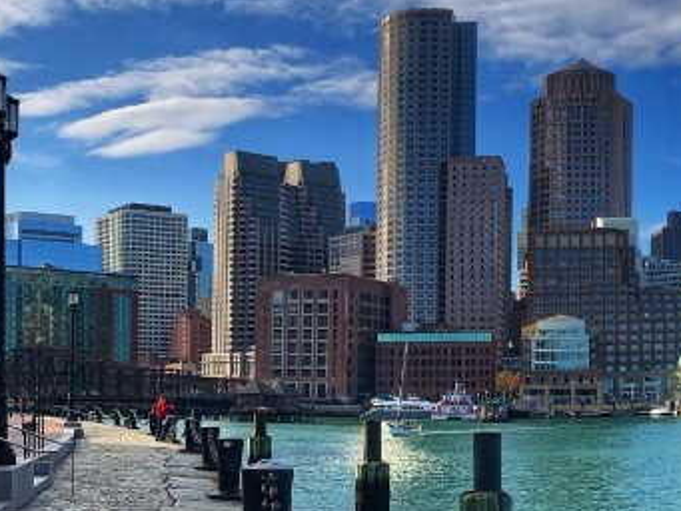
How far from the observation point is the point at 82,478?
35.1 metres

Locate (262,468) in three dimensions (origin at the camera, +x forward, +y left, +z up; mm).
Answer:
(18702, 980, -2743)

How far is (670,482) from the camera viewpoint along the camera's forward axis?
6769 centimetres

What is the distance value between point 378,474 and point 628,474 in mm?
41623

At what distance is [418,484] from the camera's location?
6403 centimetres

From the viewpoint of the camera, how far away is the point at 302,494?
182 feet

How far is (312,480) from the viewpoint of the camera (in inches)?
2515

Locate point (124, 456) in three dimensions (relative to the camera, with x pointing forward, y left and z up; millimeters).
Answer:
(45858, 6651, -6274)

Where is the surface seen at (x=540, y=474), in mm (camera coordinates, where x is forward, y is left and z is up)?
(73542, -10369, -11359)

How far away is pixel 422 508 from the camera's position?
50531mm

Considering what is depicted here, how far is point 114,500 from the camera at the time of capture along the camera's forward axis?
29400mm

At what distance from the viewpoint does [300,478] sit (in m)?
65.4

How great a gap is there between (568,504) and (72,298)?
26138 millimetres

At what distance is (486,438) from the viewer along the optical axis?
2500cm
